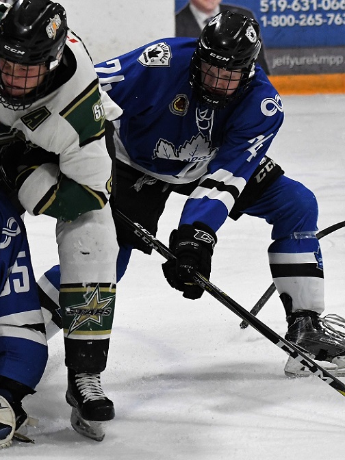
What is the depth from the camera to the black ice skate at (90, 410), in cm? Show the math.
Edges: (90, 373), (91, 439)
True span across the line of sight: about 21.0 cm
Span in pixels = sqrt((91 - 90)^2 + (439 - 373)^2) = 66 px
Focal length: about 2000 px
Depth = focal length * true span / span in pixels = 2000 * 21.0 / 66 = 636.4 cm
